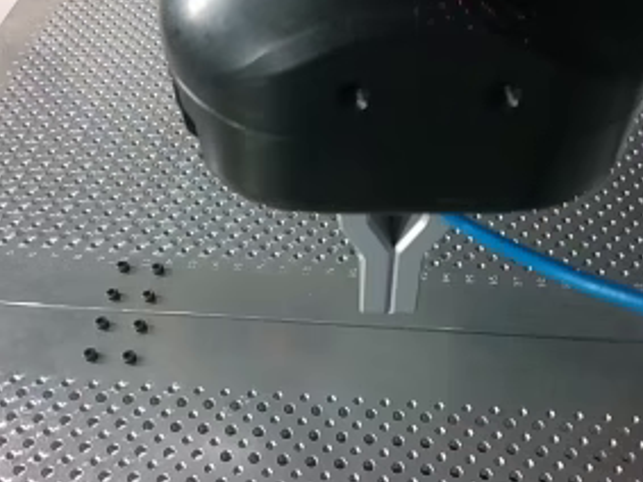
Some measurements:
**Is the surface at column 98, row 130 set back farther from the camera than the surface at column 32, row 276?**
Yes

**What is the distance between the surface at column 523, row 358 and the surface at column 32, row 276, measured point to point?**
About 0.411 meters

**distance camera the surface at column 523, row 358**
About 0.528 meters

